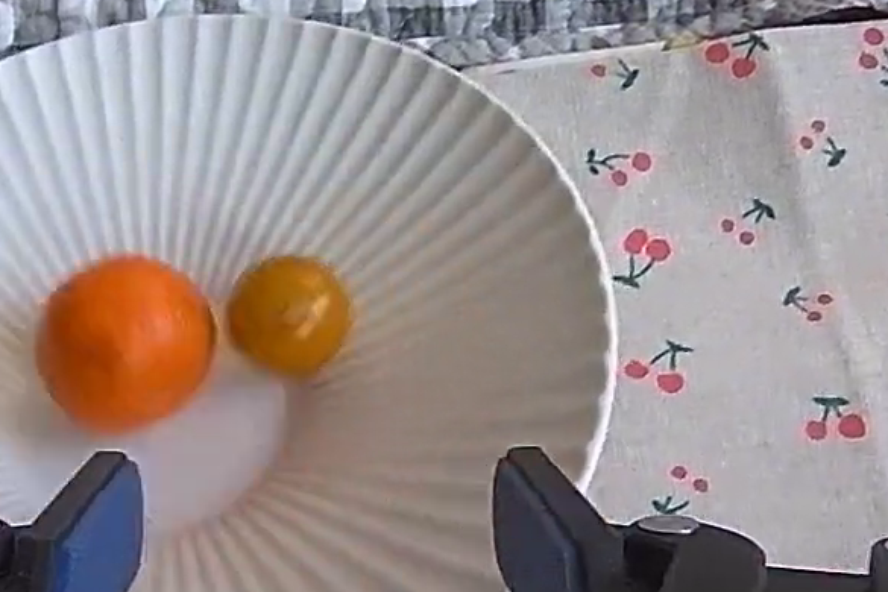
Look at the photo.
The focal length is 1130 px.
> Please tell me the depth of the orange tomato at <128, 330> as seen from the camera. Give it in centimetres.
Around 25.6 centimetres
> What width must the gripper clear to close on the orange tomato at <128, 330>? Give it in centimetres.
Around 4.4 centimetres
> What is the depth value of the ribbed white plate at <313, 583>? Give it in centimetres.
Around 21.7 centimetres
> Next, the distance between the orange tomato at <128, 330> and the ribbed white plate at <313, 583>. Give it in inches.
Around 2.9 inches
